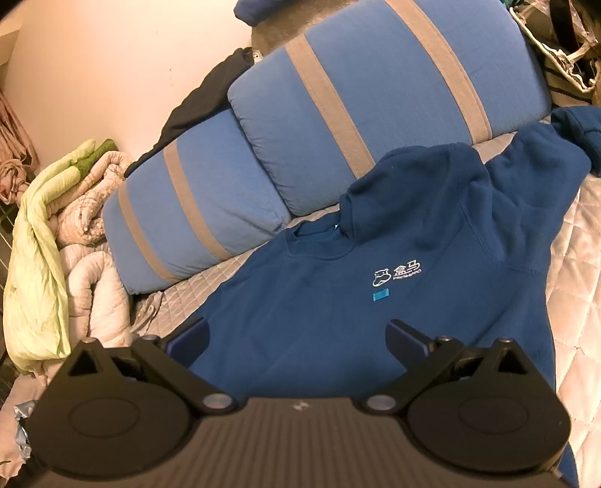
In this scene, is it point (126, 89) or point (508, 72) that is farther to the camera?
point (126, 89)

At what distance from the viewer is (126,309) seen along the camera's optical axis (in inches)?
27.43

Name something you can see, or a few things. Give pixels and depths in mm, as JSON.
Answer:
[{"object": "hoodie", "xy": [338, 308], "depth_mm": 319}, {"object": "white logo", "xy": [398, 274], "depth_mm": 301}]

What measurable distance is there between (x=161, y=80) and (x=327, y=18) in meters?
0.649

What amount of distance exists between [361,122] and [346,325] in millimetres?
319

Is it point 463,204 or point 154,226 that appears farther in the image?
point 154,226

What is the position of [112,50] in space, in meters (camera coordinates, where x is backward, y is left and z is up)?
(-0.639, 0.683, 0.748)

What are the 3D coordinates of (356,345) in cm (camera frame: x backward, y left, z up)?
(-26.4, -5.5, -8.8)

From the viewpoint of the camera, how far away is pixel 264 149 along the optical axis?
1.647 feet

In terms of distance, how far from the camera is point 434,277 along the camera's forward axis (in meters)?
0.261

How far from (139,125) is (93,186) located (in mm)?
282

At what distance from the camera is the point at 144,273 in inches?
27.36

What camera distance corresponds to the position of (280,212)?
1.851ft

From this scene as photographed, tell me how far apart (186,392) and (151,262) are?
0.717 m

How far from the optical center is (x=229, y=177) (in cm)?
54.6

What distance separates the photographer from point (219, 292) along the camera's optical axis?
512 millimetres

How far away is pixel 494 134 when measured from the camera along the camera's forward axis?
35.1 centimetres

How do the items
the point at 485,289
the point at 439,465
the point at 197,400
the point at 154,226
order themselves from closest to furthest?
the point at 439,465 → the point at 197,400 → the point at 485,289 → the point at 154,226
